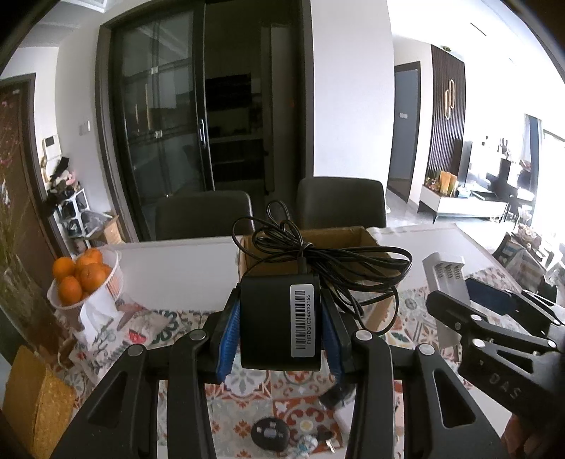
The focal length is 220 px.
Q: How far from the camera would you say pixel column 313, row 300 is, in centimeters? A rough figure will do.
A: 11 cm
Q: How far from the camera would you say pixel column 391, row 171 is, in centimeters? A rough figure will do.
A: 332 cm
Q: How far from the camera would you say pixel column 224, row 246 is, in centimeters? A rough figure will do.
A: 63 cm
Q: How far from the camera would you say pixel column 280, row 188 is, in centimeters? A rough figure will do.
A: 169 cm
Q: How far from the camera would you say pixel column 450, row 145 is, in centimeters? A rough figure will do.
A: 200 cm
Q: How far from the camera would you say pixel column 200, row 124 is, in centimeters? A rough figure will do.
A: 125 cm
